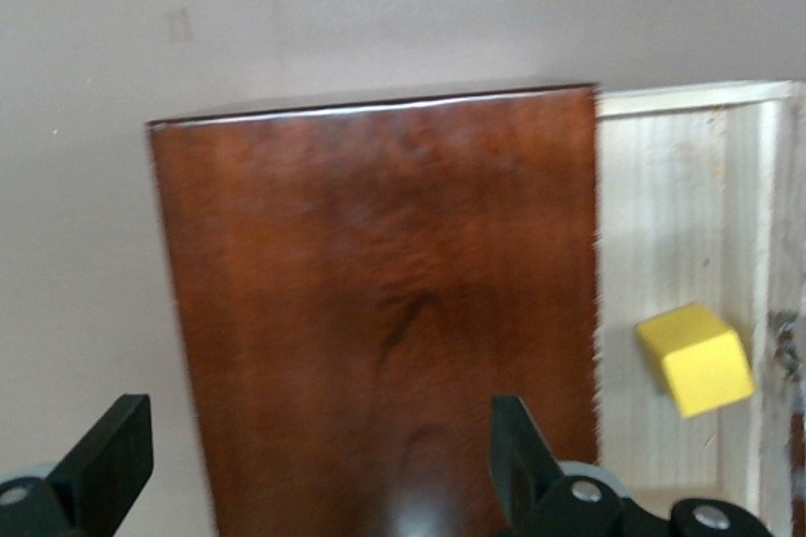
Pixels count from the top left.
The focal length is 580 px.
Lining my fingers up with the cube takes a sideways move of 231 mm to the right.
The estimated depth of the cube from the camera is 373 mm.
